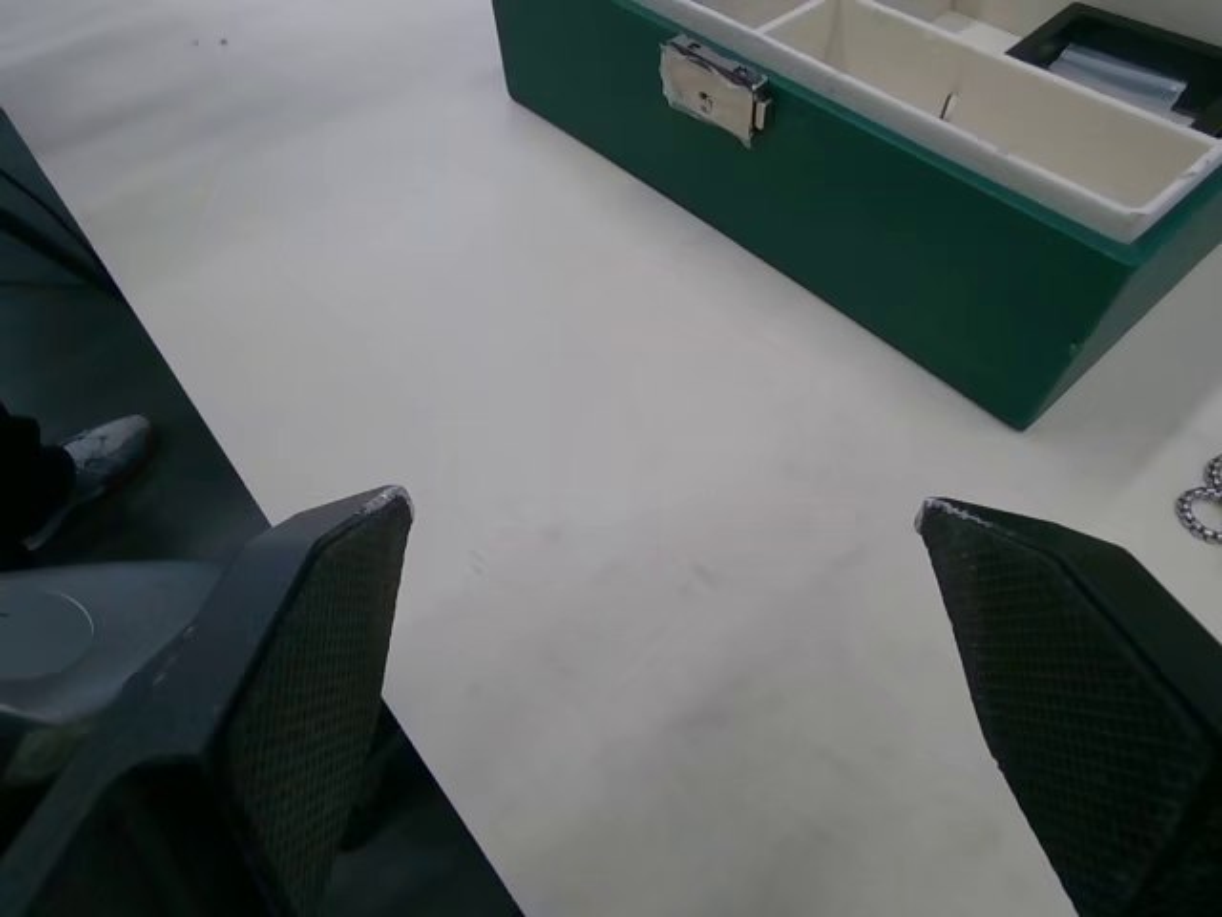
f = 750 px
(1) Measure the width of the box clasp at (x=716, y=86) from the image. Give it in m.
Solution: roughly 0.017 metres
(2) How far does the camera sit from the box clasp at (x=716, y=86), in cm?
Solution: roughly 20.3 centimetres
